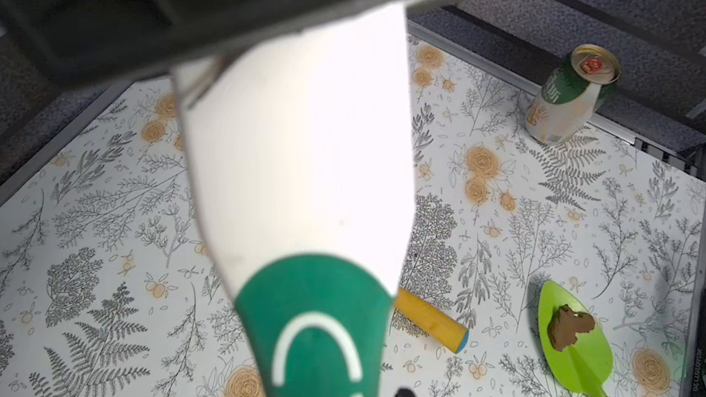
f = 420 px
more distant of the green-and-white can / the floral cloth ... the green-and-white can
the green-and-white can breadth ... 63 mm
